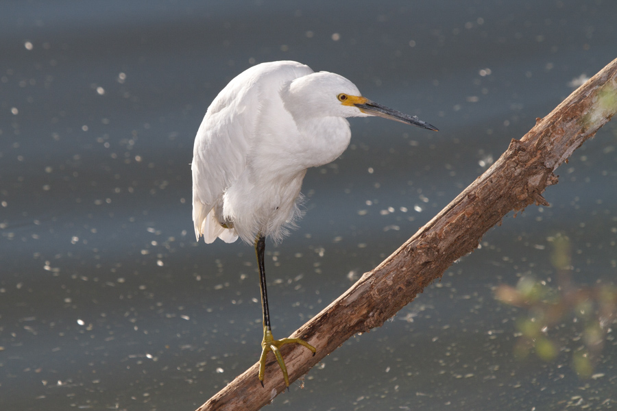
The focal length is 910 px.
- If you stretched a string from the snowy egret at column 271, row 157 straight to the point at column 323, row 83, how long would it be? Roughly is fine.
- approximately 0.11 metres
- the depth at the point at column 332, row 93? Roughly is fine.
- approximately 0.87 metres
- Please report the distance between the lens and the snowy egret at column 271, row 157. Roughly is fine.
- approximately 0.93 metres
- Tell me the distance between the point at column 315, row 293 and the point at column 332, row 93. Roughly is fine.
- approximately 0.53 metres
